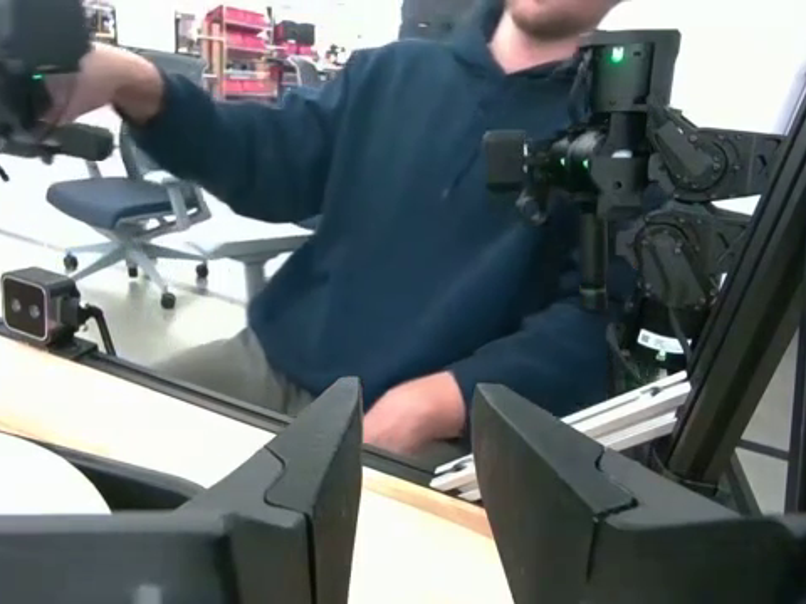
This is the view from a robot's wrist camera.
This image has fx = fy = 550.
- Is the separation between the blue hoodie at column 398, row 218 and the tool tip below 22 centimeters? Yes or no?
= no
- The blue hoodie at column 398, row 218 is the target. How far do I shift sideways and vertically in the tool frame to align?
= right: 1.6 centimeters and down: 4.2 centimeters
